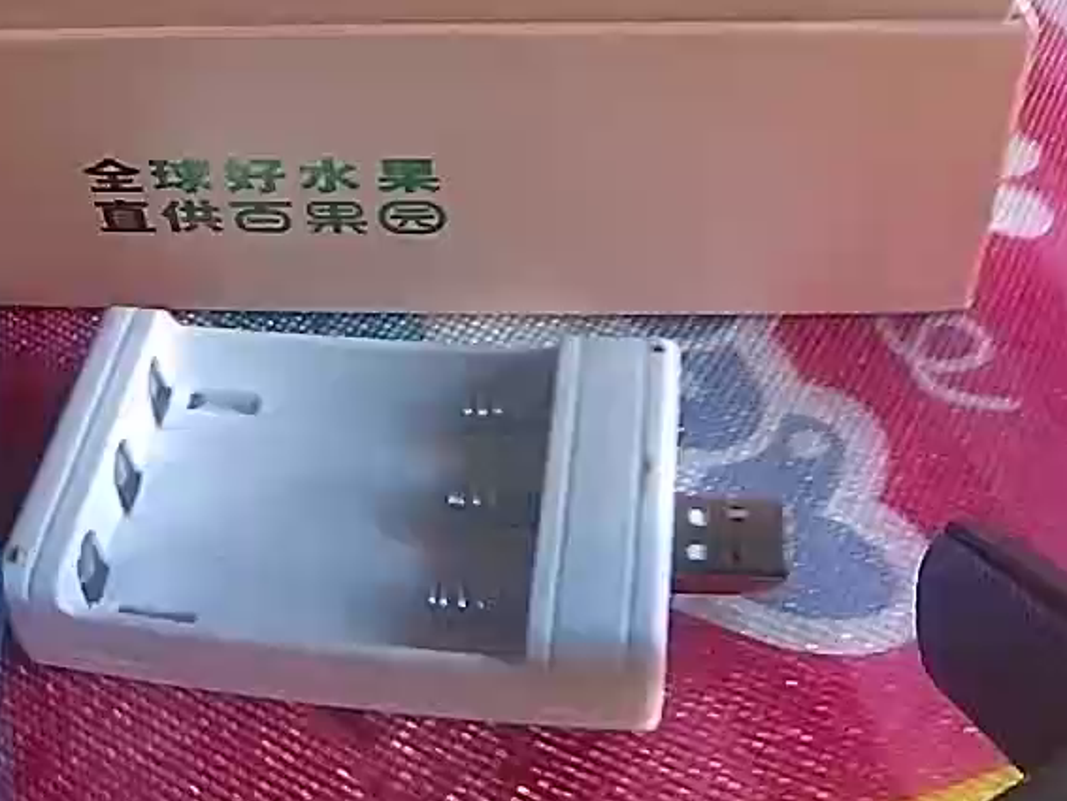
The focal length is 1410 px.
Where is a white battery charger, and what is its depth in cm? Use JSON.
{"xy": [362, 528], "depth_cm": 16.0}
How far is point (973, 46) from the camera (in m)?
0.167
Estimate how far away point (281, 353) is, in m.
0.185
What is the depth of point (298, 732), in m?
0.153
